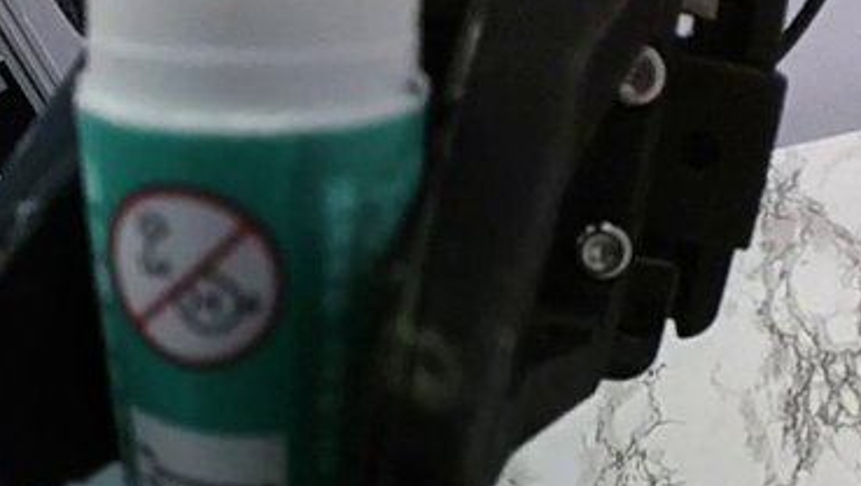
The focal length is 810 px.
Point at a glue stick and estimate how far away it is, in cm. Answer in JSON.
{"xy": [253, 96], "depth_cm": 3.5}
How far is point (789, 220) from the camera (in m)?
0.572
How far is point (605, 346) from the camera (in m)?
0.095
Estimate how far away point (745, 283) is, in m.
0.545
